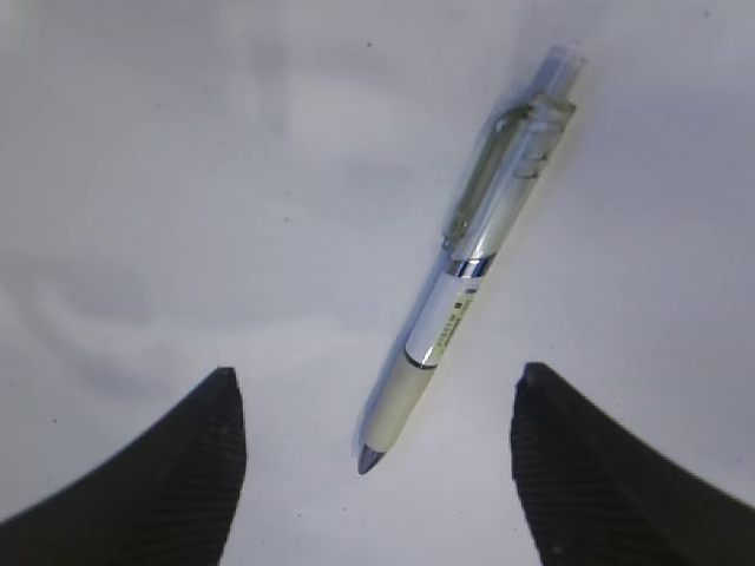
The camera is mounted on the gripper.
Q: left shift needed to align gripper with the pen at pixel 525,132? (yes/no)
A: no
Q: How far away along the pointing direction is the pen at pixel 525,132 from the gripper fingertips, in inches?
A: roughly 1.6 in
